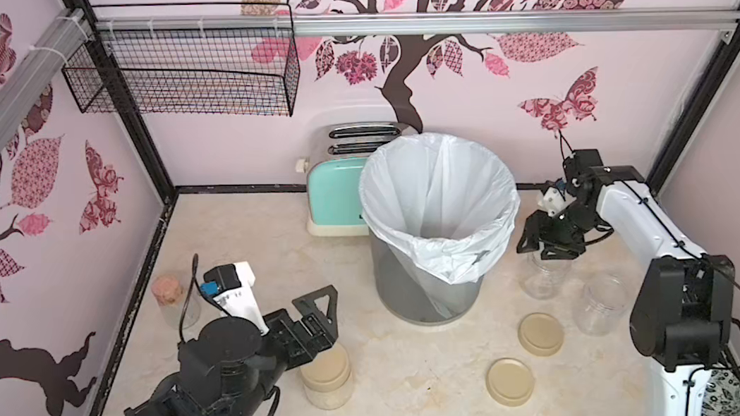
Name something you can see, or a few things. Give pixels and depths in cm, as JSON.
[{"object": "tan jar lid loose", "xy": [540, 333], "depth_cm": 98.3}, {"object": "mint green toaster", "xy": [333, 165], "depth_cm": 102.2}, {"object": "white trash bag liner", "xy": [451, 204], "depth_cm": 98.9}]
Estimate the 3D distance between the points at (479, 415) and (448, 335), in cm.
16.3
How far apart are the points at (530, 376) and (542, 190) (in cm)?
34.7
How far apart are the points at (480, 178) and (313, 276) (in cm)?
41.0
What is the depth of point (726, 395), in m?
0.883
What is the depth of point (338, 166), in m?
1.023
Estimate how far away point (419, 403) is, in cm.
90.6
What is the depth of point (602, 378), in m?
0.930
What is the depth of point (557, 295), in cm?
104.0
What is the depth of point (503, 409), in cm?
89.3
